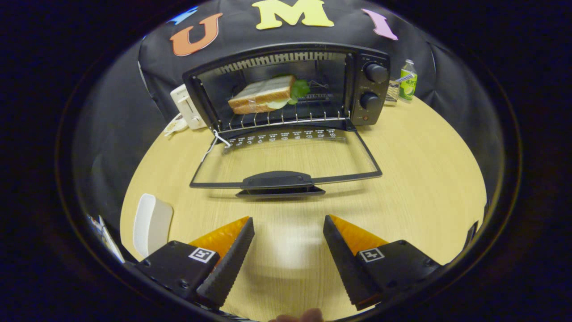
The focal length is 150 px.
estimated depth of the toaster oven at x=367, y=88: 18 cm
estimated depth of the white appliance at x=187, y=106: 27 cm
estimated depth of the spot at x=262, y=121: 25 cm
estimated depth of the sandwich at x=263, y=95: 20 cm
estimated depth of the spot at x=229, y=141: 26 cm
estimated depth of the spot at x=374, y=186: 19 cm
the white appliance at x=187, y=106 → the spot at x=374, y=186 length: 44 cm
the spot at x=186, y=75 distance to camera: 13 cm
